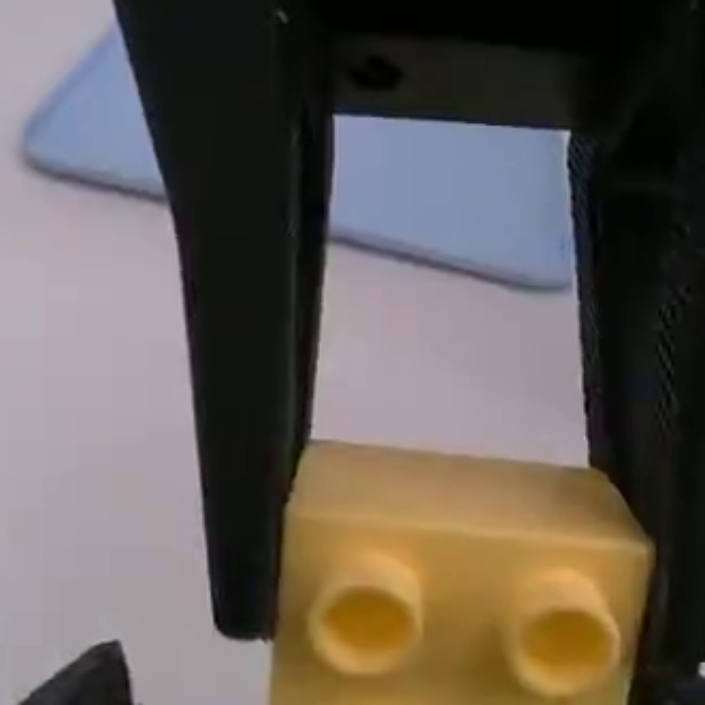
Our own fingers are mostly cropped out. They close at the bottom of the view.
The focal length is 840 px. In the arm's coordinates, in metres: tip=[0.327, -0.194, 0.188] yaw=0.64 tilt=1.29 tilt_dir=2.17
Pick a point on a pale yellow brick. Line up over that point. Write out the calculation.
Pale yellow brick: at (461, 695)
Spot straight below the gripper: (371, 682)
Error right in the picture ≈ 0.005 m
Error up in the picture ≈ -0.012 m
Picture right, in the arm's axes = (cos(yaw), sin(yaw)) = (cos(0.64), sin(0.64)) = (0.802, 0.597)
Picture up, in the arm's axes = (-sin(yaw), cos(yaw)) = (-0.597, 0.802)
Move = error right × picture right + error up × picture up = 0.005 × (0.802, 0.597) + (-0.012) × (-0.597, 0.802) = (0.011, -0.007) m
Target = tip + move = (0.327, -0.194) + (0.011, -0.007) = (0.338, -0.201) m
Length of the move = √(0.011² + (-0.007)²) = 0.013 m
Lined up before the move (within 0.02 m)? 0.013 < 0.02, so yes
